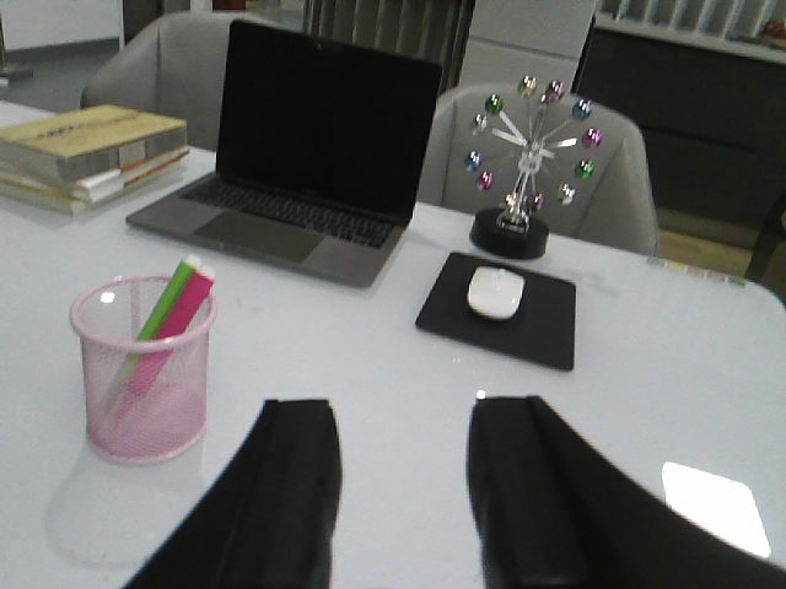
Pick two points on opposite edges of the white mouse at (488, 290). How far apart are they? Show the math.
Physical span ≈ 5.7 cm
Edge pixels: (469, 284), (519, 301)
Span in the image = √((519 − 469)² + (301 − 284)²) = 53 px
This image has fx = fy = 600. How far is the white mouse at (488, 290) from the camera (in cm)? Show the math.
Distance = focal length × physical span ÷ span in the image = 600 × 5.7 ÷ 53 = 64.5 cm
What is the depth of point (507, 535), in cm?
7.9
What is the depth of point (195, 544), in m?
0.075
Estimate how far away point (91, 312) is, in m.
0.413
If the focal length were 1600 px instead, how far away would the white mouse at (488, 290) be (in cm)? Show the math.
Distance = focal length × physical span ÷ span in the image = 1600 × 5.7 ÷ 53 = 172.1 cm
